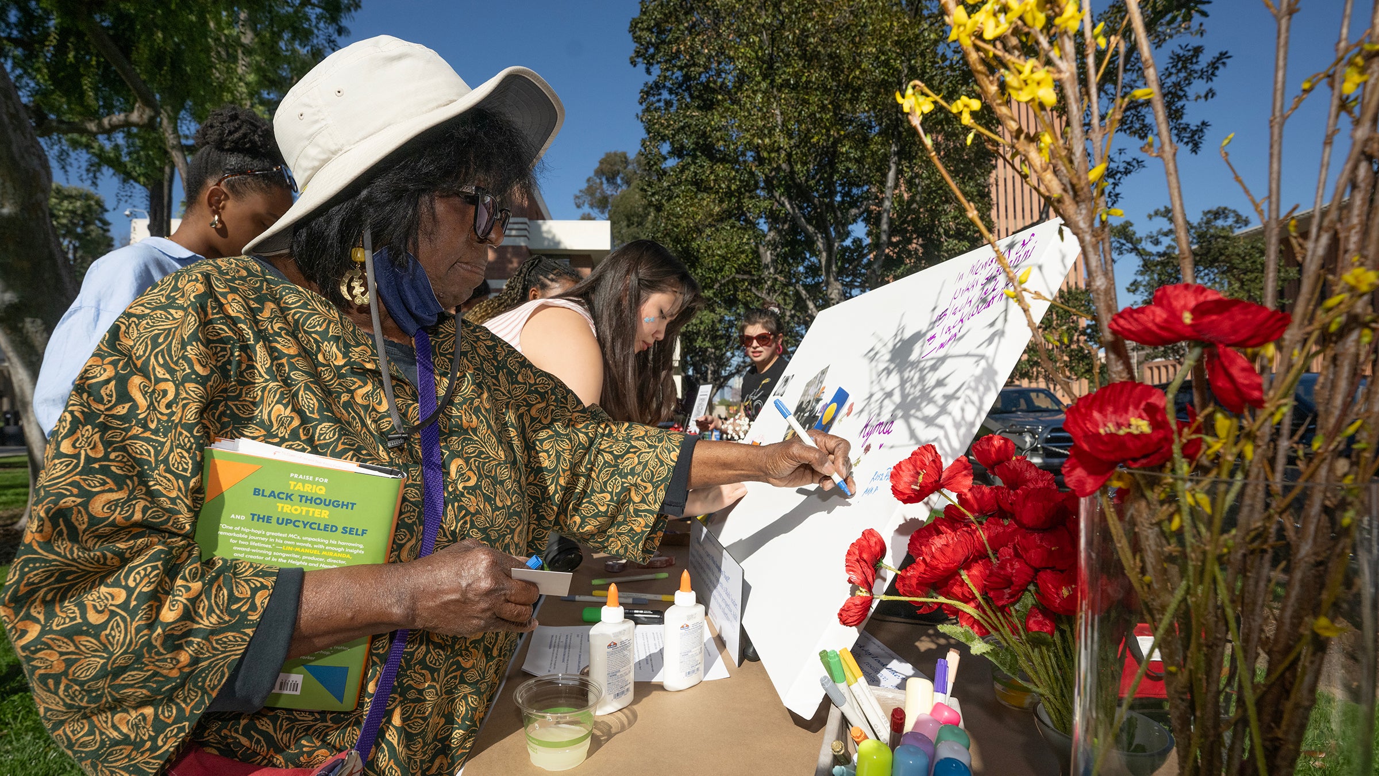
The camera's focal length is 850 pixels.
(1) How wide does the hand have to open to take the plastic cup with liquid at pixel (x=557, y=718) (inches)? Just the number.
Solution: 3.3
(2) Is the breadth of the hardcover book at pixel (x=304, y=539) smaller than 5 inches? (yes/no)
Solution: no
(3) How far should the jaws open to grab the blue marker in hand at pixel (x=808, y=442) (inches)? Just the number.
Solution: 0.4
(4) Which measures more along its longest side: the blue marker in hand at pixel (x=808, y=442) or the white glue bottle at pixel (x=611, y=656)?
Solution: blue marker in hand
